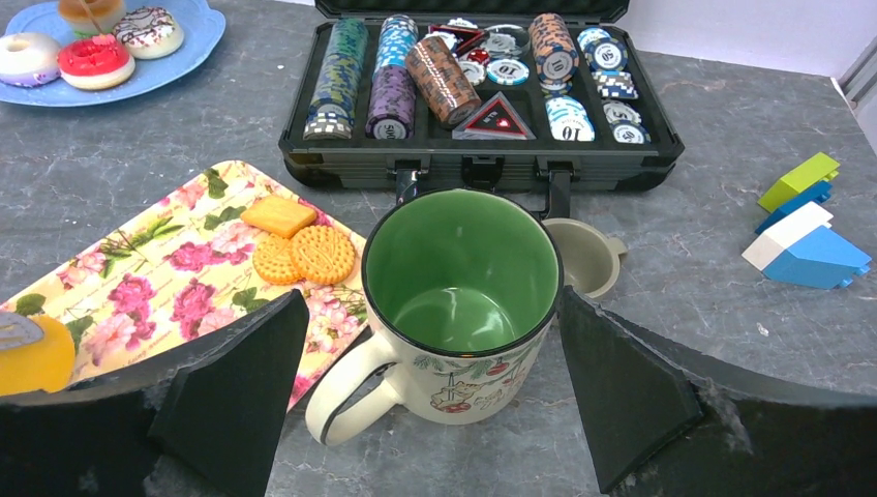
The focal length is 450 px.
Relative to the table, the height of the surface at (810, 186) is 3.1 cm.
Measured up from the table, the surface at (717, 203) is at 0.0 cm.
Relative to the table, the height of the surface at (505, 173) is 3.4 cm.
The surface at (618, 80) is 5.7 cm above the table.
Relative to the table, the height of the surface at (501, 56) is 5.5 cm.
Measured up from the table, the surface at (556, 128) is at 4.7 cm.
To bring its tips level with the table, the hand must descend 16.2 cm.
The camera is 29.2 cm above the table.
